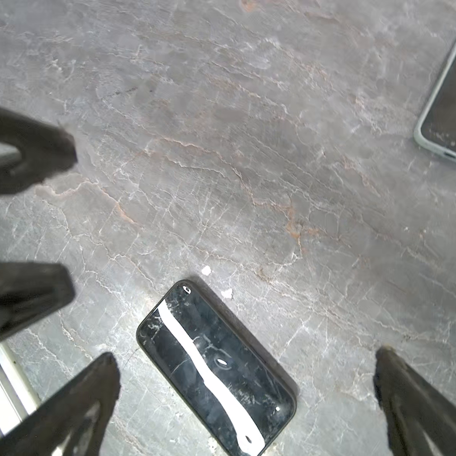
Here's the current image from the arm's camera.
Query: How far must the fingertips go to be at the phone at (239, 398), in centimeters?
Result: 16.9 cm
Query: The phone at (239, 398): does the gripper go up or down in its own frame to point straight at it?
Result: down
